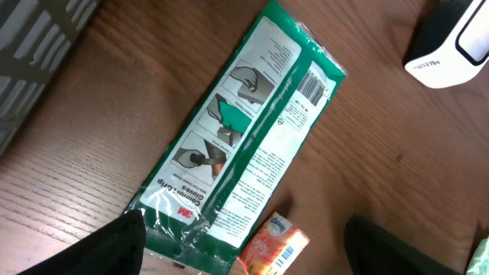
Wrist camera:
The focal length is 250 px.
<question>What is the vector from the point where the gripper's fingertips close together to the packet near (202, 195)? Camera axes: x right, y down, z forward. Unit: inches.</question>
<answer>(-1.8, 1.1, 6.7)</answer>
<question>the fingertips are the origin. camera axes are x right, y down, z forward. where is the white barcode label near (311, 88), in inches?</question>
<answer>(3.2, -3.8, 8.3)</answer>
